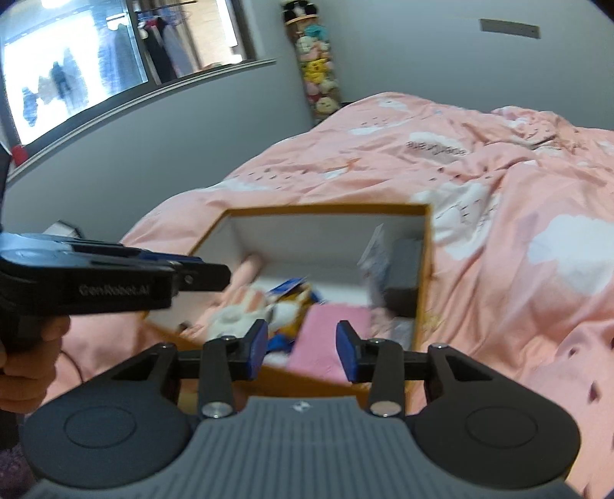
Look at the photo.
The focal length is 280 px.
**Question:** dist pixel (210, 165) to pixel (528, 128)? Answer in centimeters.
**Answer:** 165.5 cm

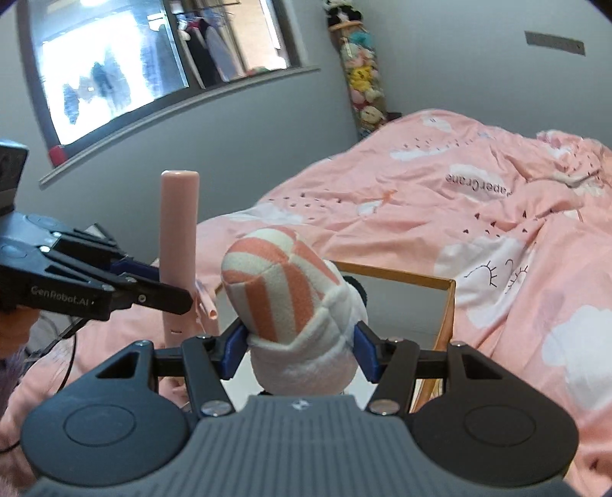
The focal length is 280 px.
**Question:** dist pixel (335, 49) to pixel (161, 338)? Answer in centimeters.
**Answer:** 232.3 cm

